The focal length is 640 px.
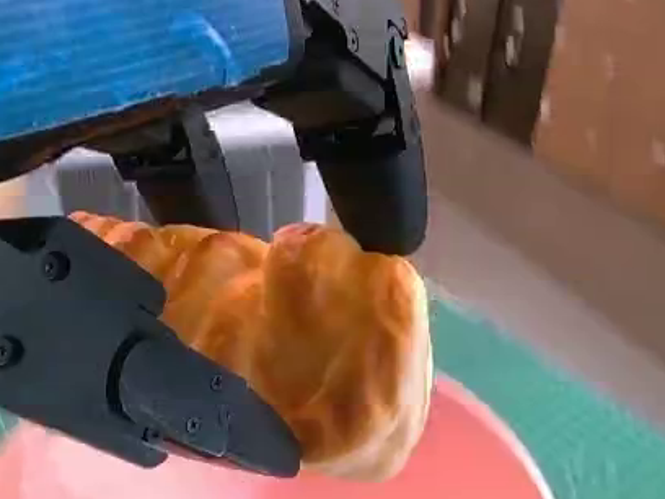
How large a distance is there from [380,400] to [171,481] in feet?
0.533

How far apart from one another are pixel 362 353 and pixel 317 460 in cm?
2.6

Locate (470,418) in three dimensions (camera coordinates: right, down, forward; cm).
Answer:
(5.4, 6.6, 25.4)

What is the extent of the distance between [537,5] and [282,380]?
316.6cm

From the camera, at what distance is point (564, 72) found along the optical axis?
112.52 inches

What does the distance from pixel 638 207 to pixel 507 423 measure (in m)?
2.493

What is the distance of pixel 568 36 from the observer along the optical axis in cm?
281.6

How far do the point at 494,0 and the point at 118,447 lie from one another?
11.270 ft

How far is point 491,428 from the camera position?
0.247m

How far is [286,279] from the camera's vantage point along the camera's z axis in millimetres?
147

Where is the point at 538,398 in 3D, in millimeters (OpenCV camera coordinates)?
(132, 96, 414)

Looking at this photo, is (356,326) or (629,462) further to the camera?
(629,462)

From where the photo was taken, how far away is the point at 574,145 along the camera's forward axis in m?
2.880

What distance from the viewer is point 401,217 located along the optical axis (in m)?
0.154

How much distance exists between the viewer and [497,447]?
0.243 meters

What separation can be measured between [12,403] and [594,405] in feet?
1.312

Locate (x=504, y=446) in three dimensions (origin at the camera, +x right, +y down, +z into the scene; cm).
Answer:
(6.4, 7.3, 24.1)

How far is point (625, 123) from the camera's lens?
8.566 ft

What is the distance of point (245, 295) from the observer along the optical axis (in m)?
0.147
